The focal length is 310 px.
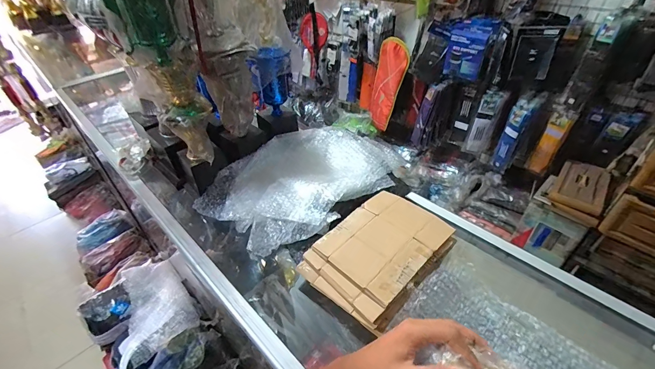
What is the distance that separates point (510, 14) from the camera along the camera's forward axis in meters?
1.46

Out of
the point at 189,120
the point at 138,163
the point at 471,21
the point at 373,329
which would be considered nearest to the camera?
the point at 373,329

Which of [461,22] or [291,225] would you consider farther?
[461,22]

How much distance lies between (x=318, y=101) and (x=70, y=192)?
1.94 metres

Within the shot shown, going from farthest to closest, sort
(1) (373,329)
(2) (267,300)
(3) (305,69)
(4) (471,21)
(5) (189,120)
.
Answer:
1. (3) (305,69)
2. (4) (471,21)
3. (2) (267,300)
4. (5) (189,120)
5. (1) (373,329)

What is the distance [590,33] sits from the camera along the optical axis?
1.38 meters

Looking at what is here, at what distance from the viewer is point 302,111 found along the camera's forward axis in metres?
2.79

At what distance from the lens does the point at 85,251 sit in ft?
5.88

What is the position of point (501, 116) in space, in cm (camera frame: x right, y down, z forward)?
(99.2, -38.5, 177.0)

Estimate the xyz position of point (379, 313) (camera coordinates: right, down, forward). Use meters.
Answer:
(0.075, 0.187, 0.450)

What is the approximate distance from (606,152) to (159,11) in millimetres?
1870

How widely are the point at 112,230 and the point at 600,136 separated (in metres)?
2.60

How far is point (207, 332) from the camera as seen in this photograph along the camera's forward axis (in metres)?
0.99

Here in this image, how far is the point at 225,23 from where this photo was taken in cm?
61.1

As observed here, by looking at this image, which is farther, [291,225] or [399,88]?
[399,88]

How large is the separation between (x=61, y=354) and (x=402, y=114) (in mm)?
2252

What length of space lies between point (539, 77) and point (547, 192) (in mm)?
568

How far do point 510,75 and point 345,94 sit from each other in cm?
128.2

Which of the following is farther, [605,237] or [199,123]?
[605,237]

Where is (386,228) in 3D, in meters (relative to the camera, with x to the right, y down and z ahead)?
(0.105, 0.078, 0.554)

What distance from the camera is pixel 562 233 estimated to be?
1453 mm

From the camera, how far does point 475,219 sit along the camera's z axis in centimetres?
186.0

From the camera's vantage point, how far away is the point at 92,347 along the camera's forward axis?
148.3cm
